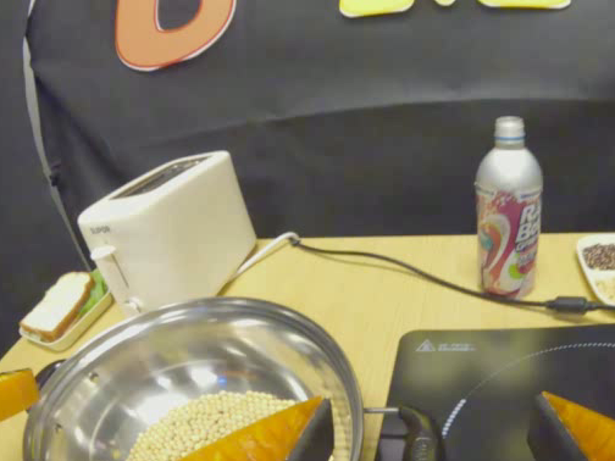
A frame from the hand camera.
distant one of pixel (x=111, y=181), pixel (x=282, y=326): pixel (x=111, y=181)
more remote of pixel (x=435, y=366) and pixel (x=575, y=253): pixel (x=575, y=253)
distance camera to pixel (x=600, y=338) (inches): 8.9
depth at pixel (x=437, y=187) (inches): 23.8
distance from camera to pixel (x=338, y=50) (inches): 21.9
